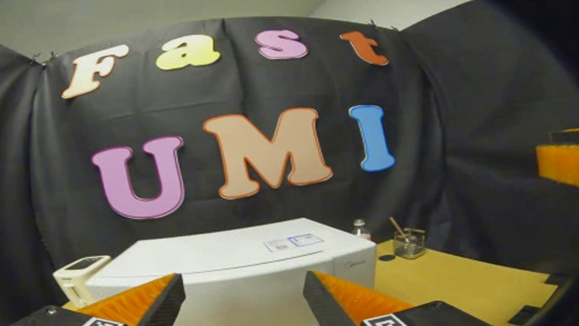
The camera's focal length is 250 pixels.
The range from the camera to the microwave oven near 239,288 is 263 mm.
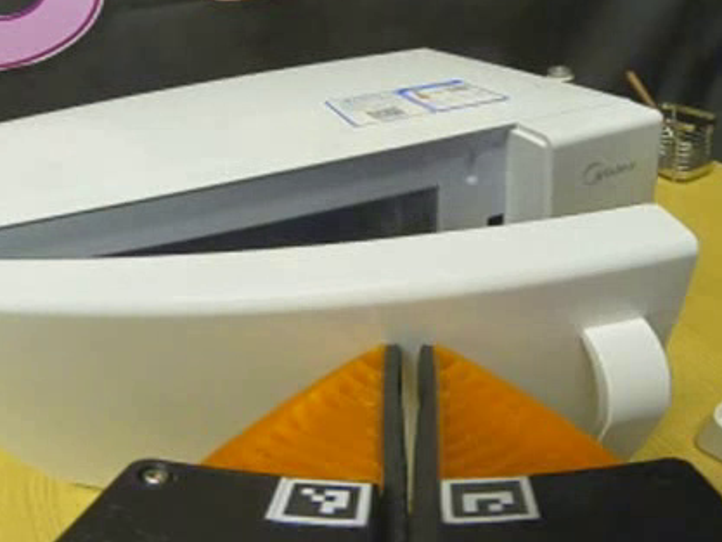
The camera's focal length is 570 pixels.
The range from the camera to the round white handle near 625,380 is 147 mm.
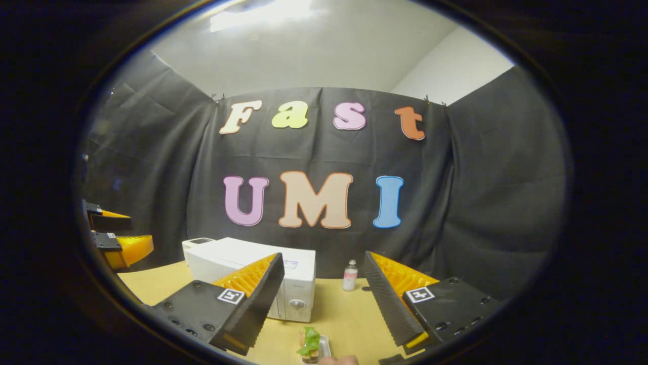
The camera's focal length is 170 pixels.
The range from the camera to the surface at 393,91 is 2040 mm.
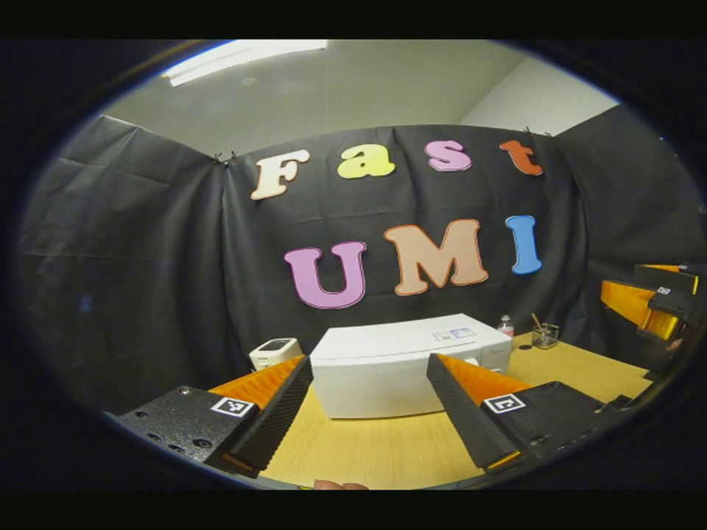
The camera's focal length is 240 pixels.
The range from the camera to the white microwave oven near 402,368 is 388 mm.
